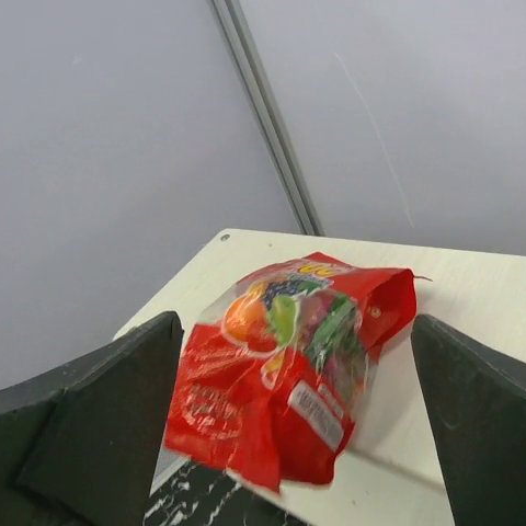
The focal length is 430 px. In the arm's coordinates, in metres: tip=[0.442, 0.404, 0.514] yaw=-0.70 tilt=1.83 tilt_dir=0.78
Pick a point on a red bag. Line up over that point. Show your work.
Red bag: pixel (278, 358)
Spot straight below the gripper: (384, 521)
Error right in the picture ≈ -0.038 m
Error up in the picture ≈ 0.070 m
Picture right, in the arm's axes = (cos(yaw), sin(yaw)) = (cos(-0.70), sin(-0.70)) = (0.765, -0.644)
Picture up, in the arm's axes = (-sin(yaw), cos(yaw)) = (0.644, 0.765)
Move = error right * picture right + error up * picture up = -0.038 * (0.765, -0.644) + 0.070 * (0.644, 0.765) = (0.016, 0.078) m
New position = tip + move = (0.442, 0.404) + (0.016, 0.078) = (0.458, 0.482) m
Distance to move = sqrt(0.016^2 + 0.078^2) = 0.080 m
Already lined up (within 0.02 m)? 0.080 >= 0.02, so no
